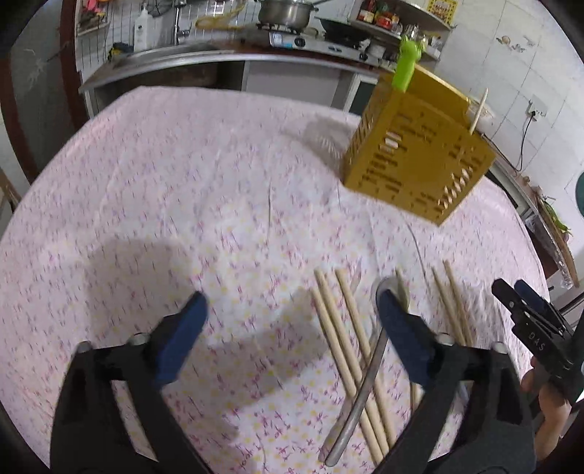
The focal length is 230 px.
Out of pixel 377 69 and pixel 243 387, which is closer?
pixel 243 387

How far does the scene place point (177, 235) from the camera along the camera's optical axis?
0.553 ft

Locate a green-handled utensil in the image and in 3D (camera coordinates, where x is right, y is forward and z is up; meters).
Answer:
(403,69), at (0.096, 0.138, 0.140)

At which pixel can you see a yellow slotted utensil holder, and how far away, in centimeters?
(412,153), 20.1 centimeters

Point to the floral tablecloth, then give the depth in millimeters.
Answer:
(182, 182), 201 millimeters

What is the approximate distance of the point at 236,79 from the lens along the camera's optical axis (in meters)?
0.732

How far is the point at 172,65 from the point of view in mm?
511

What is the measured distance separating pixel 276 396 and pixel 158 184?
0.210 metres

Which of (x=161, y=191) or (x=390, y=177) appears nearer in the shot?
(x=161, y=191)

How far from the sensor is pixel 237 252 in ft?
0.574

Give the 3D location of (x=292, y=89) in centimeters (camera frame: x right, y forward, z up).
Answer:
(0.7, 91.7, 68.1)

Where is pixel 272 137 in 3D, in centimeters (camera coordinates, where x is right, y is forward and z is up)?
(-2.5, 27.6, 12.4)

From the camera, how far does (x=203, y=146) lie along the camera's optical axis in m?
0.239

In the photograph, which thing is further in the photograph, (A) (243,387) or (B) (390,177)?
(B) (390,177)

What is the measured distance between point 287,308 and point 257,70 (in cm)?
92.8

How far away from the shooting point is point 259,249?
18.1cm

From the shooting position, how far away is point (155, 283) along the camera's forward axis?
0.142 meters

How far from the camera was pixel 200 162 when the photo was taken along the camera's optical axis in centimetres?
22.2

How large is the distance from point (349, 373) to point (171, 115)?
381 millimetres

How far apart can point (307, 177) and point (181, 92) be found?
0.316 metres

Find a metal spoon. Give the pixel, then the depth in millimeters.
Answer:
[369,381], 133 millimeters
